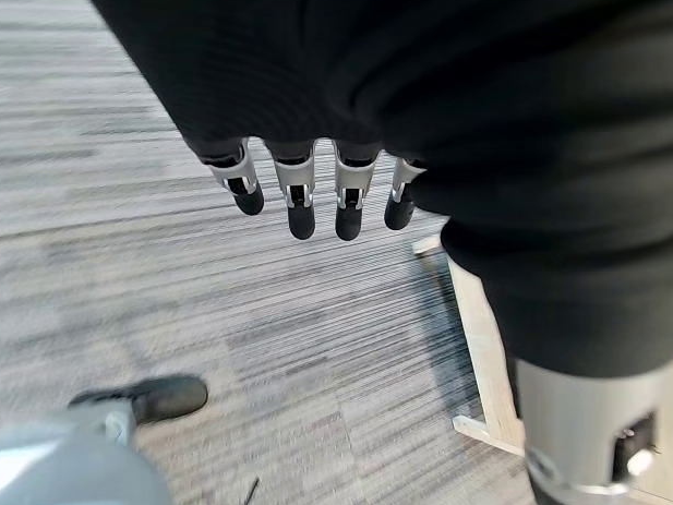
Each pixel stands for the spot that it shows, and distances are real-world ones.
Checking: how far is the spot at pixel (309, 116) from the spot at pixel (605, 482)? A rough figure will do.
102 mm

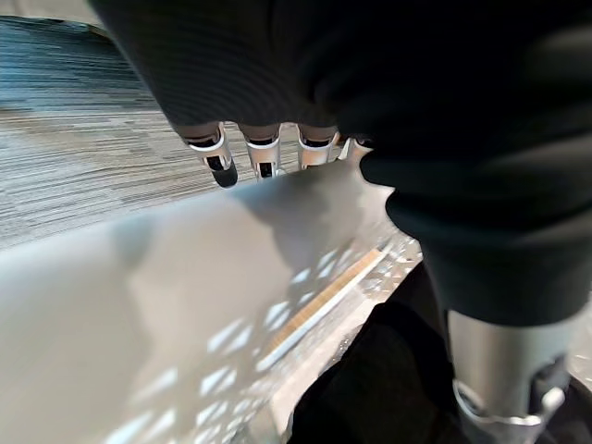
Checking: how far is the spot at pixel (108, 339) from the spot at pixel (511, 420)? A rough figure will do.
109 mm

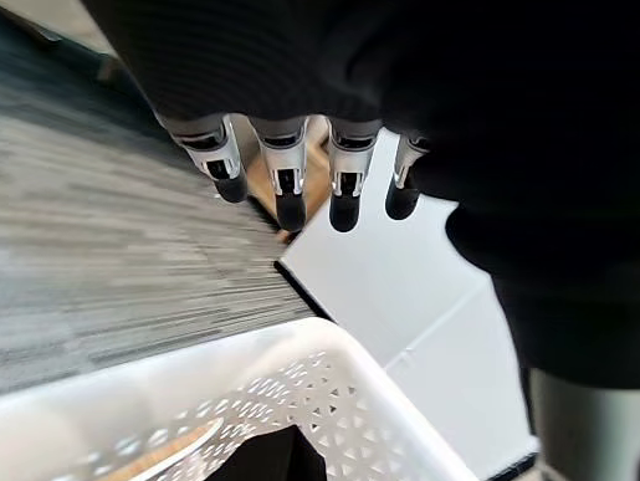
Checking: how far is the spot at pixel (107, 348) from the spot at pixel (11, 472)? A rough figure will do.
690 mm

